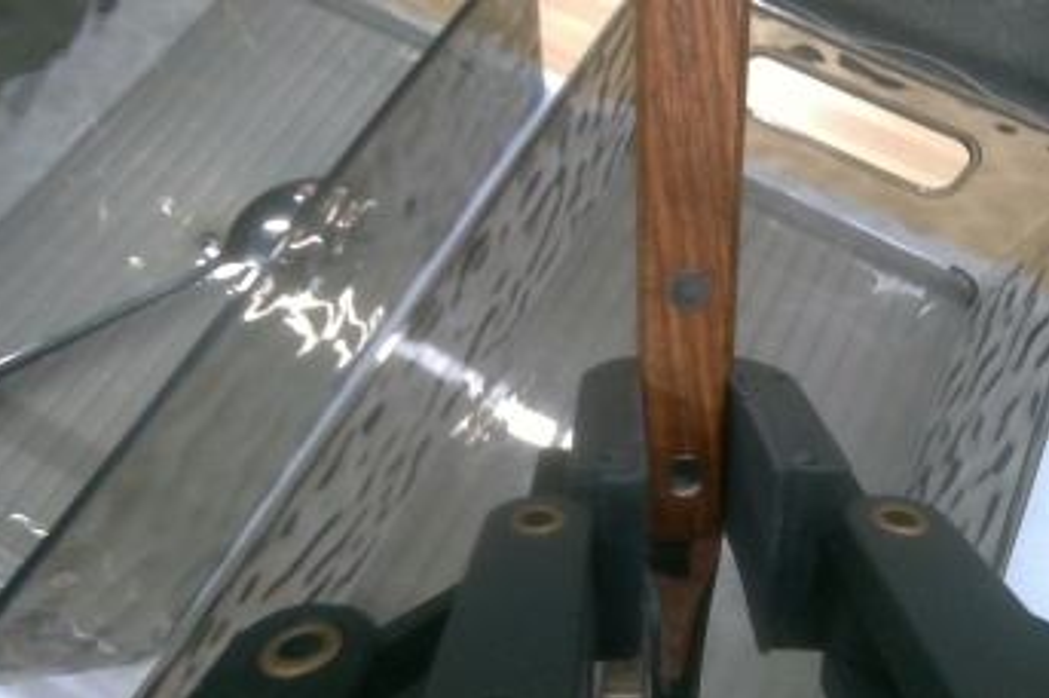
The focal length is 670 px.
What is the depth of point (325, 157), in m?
0.27
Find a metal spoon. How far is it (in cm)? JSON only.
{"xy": [258, 234], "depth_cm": 25.1}
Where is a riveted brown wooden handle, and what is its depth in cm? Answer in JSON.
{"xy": [692, 32], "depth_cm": 7.4}
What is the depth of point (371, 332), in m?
0.23
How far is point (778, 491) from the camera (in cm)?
7.1
